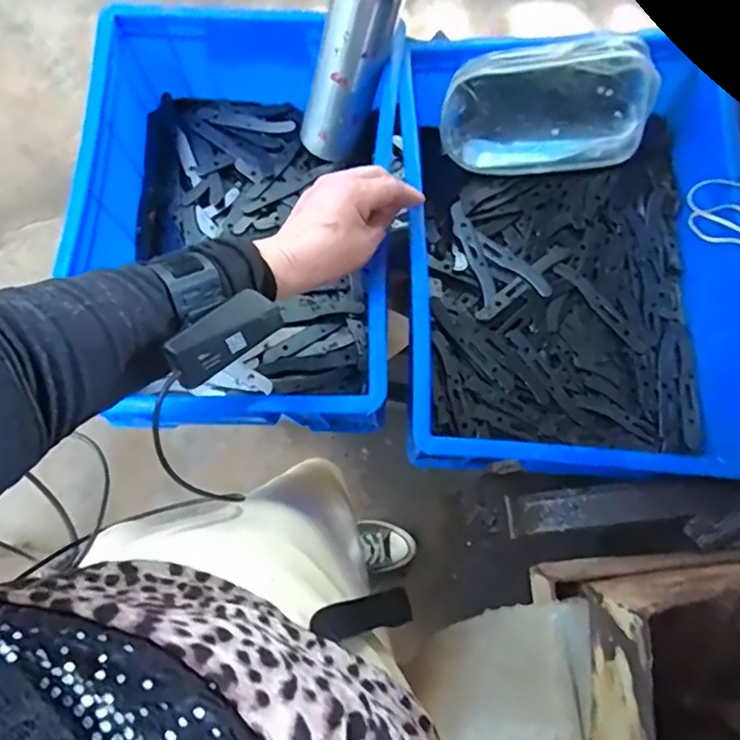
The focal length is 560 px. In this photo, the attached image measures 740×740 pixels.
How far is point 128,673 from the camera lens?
16.4cm

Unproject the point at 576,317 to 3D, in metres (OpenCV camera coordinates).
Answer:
(0.213, -0.055, 0.578)

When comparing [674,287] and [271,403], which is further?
[674,287]

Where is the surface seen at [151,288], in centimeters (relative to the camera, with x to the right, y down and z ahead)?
(-13.2, -4.9, 33.9)

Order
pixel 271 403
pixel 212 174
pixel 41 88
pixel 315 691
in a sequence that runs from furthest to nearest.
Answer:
pixel 41 88, pixel 212 174, pixel 271 403, pixel 315 691

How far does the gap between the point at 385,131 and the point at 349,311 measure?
18.0 cm

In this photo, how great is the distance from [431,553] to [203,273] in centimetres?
95.1

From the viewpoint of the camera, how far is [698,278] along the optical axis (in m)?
0.56

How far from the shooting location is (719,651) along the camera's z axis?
507 millimetres

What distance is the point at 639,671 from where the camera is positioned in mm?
341

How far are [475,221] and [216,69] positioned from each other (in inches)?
13.23

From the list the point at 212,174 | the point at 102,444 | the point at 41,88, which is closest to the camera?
the point at 212,174

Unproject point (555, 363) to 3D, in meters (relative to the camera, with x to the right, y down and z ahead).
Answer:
(0.190, -0.006, 0.577)

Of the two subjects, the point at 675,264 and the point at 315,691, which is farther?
the point at 675,264

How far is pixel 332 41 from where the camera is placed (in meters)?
0.52

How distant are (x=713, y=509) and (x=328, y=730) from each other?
0.44 meters

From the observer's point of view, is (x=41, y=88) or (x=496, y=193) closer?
(x=496, y=193)

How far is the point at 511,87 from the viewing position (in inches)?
21.37

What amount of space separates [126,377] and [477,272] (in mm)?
373

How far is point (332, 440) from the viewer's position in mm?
1255

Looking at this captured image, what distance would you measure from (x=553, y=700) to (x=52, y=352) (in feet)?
1.41

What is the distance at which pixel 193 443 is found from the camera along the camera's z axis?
3.950 feet

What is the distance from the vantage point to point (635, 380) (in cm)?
55.2
